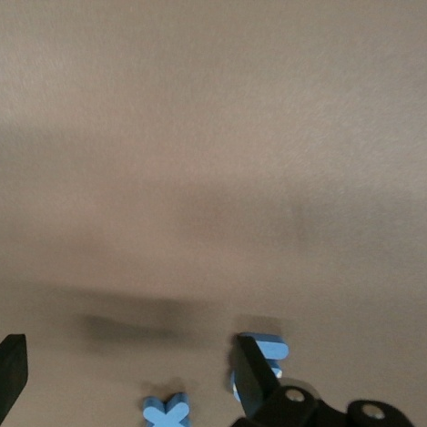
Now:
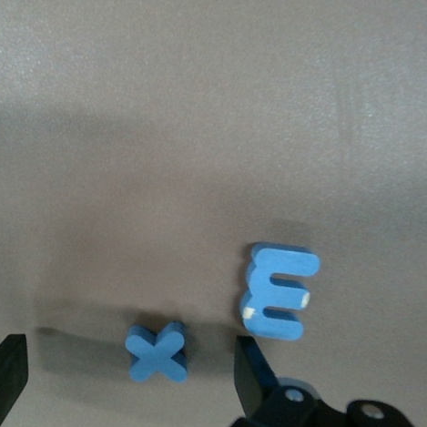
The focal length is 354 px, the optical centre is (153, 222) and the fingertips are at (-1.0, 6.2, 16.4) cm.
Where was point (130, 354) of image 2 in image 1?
[147, 420]
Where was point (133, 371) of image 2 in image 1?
out of view
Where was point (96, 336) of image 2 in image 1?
[119, 405]
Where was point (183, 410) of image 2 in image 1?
out of view
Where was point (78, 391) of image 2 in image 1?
out of view
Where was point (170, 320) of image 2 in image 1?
[177, 391]
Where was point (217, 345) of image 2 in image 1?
[214, 411]
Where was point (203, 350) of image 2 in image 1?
[203, 414]
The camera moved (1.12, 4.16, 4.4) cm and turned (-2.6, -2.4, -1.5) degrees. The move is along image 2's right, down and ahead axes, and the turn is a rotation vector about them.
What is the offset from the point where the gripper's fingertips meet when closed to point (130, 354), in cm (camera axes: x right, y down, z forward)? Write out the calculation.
Same point in image 1: (147, 420)
Lens distortion: small
With the camera's turn undone = (147, 420) rotated by (2.6, 2.4, 1.5) degrees = (157, 399)
Shift in y = 399 - 354 = 45 px
Pixels from centre = 399 - 222 = 177 px
Depth = (focal length × move down - pixels from centre × move ahead) / shift = (354 × 4.16 - 177 × 4.4) / 45 = (1472.64 - 778.8) / 45 = 693.84 / 45 = 15.4 cm
Right of the camera = (x - centre x) × depth / focal length = (130 - 153) × 15.4 / 354 = -1.0 cm
Down from the camera = (y - centre y) × depth / focal length = (354 - 222) × 15.4 / 354 = 5.7 cm
From the fingertips = (right, down, depth) - fingertips = (-1.0, 5.7, 15.4) - (-1.0, 6.2, 16.4) = (0.0, -0.5, -1.0) cm
Between the fingers? yes
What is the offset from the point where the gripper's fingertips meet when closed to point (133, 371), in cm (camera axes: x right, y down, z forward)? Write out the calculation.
Same point in image 1: out of view, so can't triangulate
Depth by eye ≈ 14.5 cm
Right of the camera = (x - centre x) × depth / focal length = (133 - 153) × 14.5 / 354 = -0.8 cm
Down from the camera = (y - centre y) × depth / focal length = (371 - 222) × 14.5 / 354 = 6.1 cm
From the fingertips = (right, down, depth) - fingertips = (-0.8, 6.1, 14.5) - (-1.0, 6.2, 16.4) = (0.2, -0.1, -1.9) cm
Between the fingers? yes
